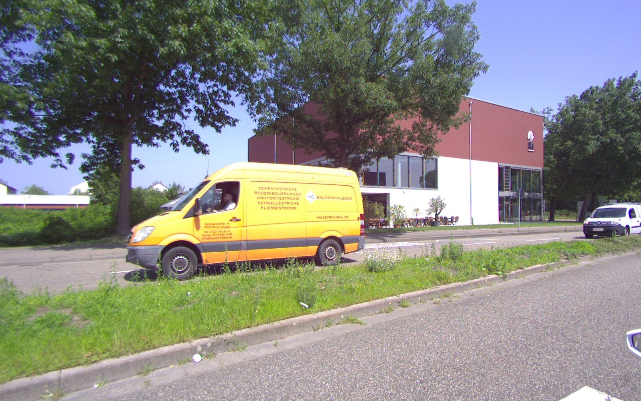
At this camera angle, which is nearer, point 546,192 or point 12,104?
point 12,104

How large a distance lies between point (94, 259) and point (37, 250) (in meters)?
2.81

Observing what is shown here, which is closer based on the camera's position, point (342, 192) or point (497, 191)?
point (342, 192)

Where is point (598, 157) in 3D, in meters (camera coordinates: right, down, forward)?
(29.89, -4.74, 35.64)

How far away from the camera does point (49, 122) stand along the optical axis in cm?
1325

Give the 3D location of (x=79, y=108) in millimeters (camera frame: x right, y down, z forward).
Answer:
(-9460, -3534, 12767)

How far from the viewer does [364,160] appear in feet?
74.4

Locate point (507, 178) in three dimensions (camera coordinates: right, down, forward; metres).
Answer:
(23.85, -2.99, 42.47)

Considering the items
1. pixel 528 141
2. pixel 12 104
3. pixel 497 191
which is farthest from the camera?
pixel 528 141

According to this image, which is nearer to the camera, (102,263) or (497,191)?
(102,263)

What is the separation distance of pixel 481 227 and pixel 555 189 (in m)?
35.5

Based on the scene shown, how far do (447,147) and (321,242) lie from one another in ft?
106

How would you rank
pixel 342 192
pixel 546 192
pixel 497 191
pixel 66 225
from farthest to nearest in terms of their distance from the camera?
pixel 546 192 → pixel 497 191 → pixel 66 225 → pixel 342 192

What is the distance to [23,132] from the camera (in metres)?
12.5

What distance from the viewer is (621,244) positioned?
11102 millimetres

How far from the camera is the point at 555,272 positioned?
23.8 ft

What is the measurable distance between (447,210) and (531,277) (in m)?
31.4

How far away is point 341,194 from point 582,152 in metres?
37.7

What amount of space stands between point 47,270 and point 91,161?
9027 millimetres

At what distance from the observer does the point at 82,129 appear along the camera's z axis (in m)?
13.7

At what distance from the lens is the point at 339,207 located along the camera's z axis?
888 centimetres

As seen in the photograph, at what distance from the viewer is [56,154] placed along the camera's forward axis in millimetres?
15166

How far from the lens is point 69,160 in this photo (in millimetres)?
15131
